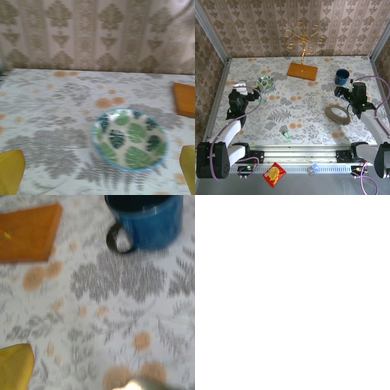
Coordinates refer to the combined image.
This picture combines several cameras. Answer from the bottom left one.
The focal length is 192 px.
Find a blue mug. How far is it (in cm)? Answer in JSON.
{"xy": [147, 206], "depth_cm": 26.8}
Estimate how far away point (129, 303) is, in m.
0.25
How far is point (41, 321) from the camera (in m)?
0.29
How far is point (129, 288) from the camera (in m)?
0.26
